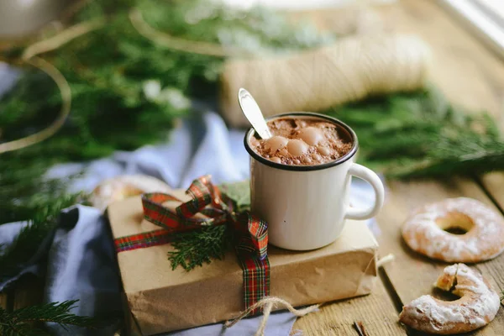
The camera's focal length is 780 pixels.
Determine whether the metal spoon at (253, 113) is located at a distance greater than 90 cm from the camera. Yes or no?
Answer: No.
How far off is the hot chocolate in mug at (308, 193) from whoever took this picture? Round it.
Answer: 57 cm.
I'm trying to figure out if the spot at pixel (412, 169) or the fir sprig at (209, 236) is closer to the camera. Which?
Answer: The fir sprig at (209, 236).
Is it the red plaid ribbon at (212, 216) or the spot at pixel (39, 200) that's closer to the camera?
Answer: The red plaid ribbon at (212, 216).
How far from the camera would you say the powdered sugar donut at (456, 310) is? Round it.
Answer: 57 cm.
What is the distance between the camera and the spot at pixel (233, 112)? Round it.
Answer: 87 cm.
